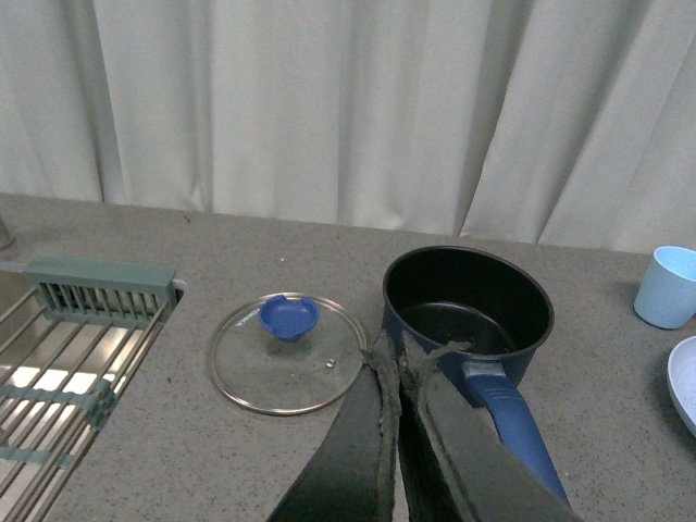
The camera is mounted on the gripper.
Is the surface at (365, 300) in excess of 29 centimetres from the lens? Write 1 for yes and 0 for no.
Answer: 1
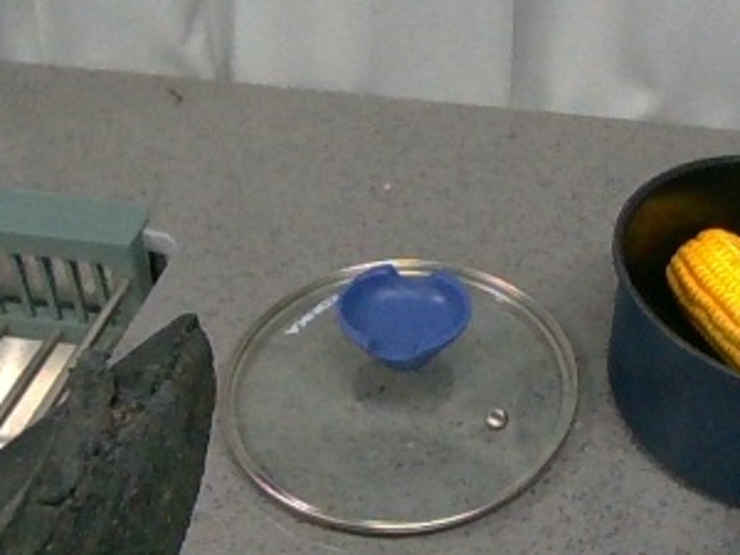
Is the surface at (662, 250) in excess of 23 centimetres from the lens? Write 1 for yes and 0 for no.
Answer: 1
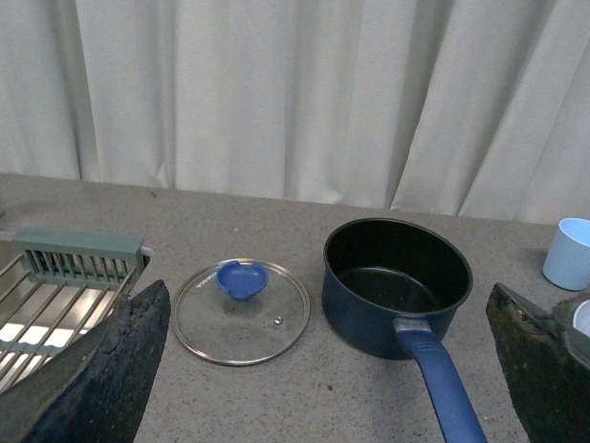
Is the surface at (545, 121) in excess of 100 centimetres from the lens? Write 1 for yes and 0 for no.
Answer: 0
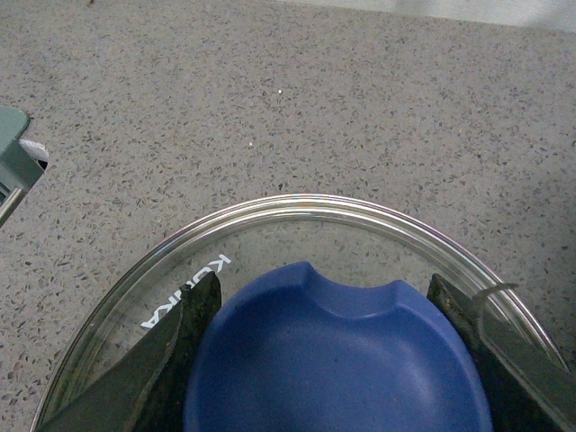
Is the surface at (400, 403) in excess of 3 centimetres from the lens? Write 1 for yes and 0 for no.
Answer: 1
